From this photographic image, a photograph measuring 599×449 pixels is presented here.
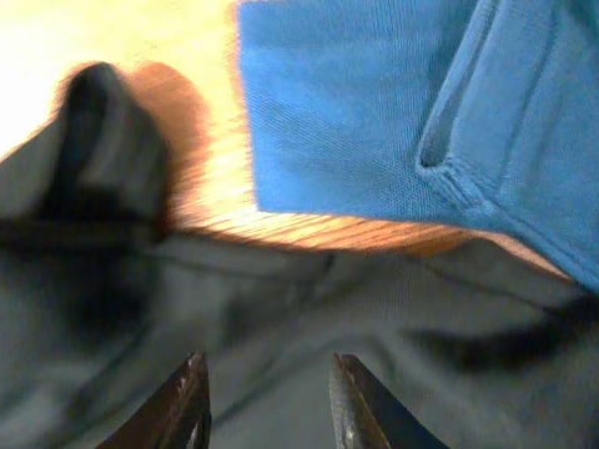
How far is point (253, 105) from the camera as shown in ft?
0.478

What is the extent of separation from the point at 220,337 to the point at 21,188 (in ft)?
0.297

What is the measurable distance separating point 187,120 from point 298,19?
5.7cm

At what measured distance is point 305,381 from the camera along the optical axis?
154 millimetres

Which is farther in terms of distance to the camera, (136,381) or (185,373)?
(136,381)

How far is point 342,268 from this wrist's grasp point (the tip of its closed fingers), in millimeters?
65

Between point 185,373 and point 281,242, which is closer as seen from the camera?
point 185,373

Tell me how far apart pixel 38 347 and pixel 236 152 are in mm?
102

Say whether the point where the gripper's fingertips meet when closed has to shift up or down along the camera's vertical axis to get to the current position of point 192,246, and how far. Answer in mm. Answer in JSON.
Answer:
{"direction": "up", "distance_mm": 26}

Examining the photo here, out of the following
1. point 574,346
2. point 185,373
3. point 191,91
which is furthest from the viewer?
point 191,91

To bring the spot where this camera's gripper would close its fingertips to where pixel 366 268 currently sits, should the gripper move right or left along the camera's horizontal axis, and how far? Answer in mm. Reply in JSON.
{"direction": "right", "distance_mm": 29}

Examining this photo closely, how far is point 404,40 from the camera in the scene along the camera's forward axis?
13.9 centimetres

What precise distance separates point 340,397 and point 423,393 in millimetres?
68

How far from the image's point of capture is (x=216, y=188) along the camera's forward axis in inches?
6.25

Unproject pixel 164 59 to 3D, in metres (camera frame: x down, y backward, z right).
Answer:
(-0.067, -0.161, -0.055)

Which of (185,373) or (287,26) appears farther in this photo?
(287,26)

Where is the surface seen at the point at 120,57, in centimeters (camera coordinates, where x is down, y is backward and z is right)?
(-6.9, -16.4, -7.4)

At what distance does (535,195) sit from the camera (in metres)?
0.130

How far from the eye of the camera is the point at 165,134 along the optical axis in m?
0.161

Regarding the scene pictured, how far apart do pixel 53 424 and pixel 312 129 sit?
5.95 inches

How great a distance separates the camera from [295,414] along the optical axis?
154 millimetres

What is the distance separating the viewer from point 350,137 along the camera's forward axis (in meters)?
0.143

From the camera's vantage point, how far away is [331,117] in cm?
14.3

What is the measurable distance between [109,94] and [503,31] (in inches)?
5.34

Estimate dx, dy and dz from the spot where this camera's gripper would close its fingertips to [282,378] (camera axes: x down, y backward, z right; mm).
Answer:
(25, -60, -2)

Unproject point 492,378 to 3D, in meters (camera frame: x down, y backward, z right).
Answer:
(0.051, -0.136, 0.063)

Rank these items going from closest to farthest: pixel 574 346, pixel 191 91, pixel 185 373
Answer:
1. pixel 185 373
2. pixel 574 346
3. pixel 191 91
